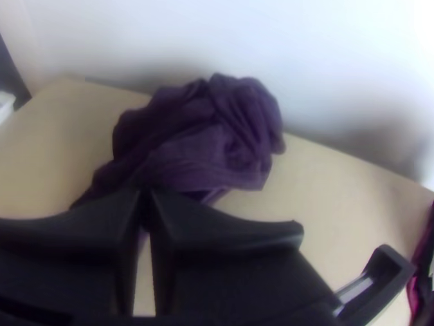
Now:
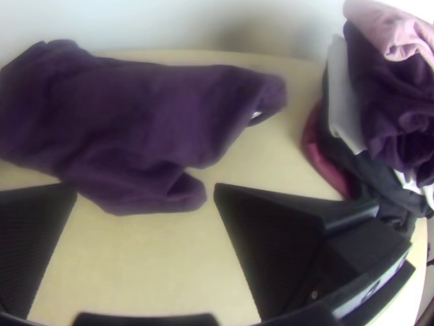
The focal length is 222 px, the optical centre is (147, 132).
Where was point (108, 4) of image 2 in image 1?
[270, 65]
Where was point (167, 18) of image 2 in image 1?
[323, 102]
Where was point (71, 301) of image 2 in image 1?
out of view
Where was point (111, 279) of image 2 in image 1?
out of view
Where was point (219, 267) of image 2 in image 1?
out of view
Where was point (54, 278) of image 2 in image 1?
out of view
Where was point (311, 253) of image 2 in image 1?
on the gripper
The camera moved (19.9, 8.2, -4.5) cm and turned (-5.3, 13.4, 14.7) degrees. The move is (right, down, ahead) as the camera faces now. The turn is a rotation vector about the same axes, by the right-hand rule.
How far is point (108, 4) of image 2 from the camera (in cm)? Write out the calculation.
In image 1: (270, 65)
Lens distortion: too large to triangulate
Depth ≈ 45.5 cm
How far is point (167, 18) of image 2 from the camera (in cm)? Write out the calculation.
In image 1: (323, 102)
Lens distortion: too large to triangulate
Depth ≈ 45.8 cm
